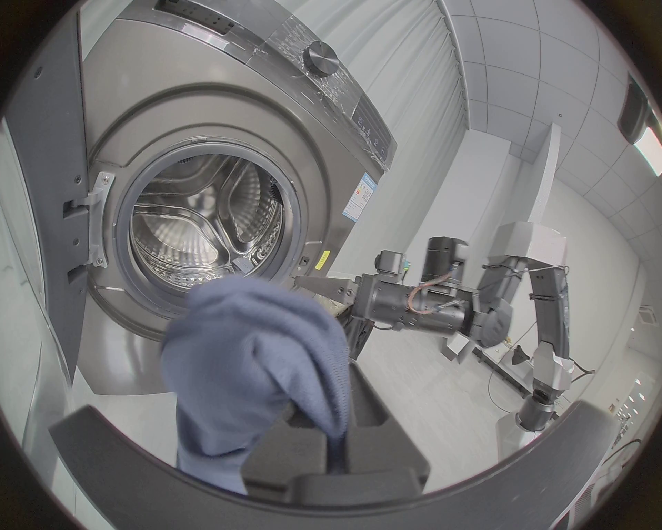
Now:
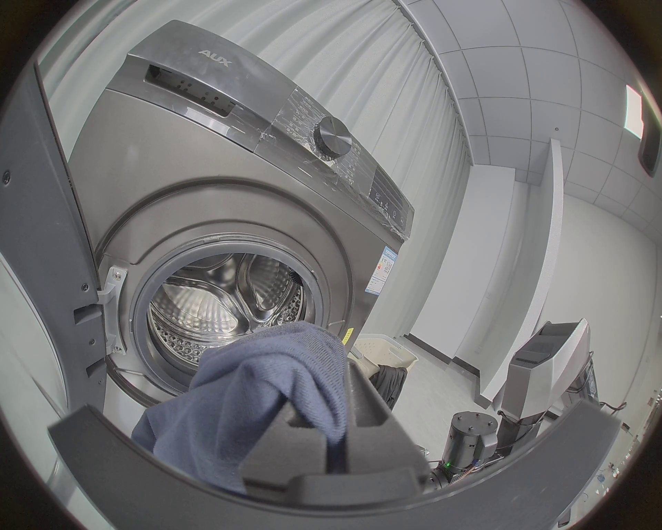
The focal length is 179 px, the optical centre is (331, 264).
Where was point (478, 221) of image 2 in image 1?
[465, 184]
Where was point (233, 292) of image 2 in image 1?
[213, 221]
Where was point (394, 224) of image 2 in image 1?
[375, 152]
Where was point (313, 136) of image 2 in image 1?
[302, 55]
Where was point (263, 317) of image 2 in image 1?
[243, 248]
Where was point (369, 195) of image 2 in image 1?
[352, 117]
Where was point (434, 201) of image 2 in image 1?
[423, 156]
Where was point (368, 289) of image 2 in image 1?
[346, 212]
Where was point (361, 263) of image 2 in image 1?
[340, 184]
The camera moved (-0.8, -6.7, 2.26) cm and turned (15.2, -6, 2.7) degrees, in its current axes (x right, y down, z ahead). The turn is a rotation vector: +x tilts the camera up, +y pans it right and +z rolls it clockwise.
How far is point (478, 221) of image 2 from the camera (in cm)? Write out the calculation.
In image 1: (465, 184)
Lens distortion: too large to triangulate
Depth ≈ 192.2 cm
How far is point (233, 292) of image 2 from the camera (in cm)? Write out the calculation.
In image 1: (213, 221)
Lens distortion: too large to triangulate
Depth ≈ 50.2 cm
